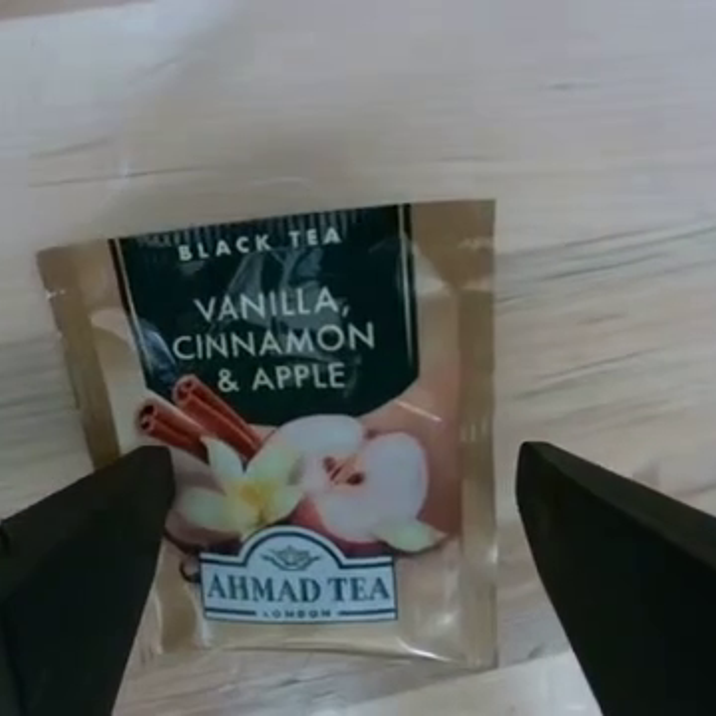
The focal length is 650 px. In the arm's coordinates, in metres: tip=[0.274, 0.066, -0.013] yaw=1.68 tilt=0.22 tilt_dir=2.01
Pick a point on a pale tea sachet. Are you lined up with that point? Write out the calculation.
Pale tea sachet: at (283, 448)
Going straight down, the gripper lands at: (346, 475)
Error right in the image ≈ -0.012 m
Error up in the image ≈ 0.009 m
Image right, in the arm's axes = (cos(yaw), sin(yaw)) = (cos(1.68), sin(1.68)) = (-0.109, 0.994)
Image up, in the arm's axes = (-sin(yaw), cos(yaw)) = (-0.994, -0.109)
Move = error right × image right + error up × image up = -0.012 × (-0.109, 0.994) + 0.009 × (-0.994, -0.109) = (-0.008, -0.013) m
New position = tip + move = (0.274, 0.066) + (-0.008, -0.013) = (0.266, 0.053) m
Length of the move = √((-0.008)² + (-0.013)²) = 0.015 m
Lined up (within 0.02 m)? 0.015 < 0.02, so yes
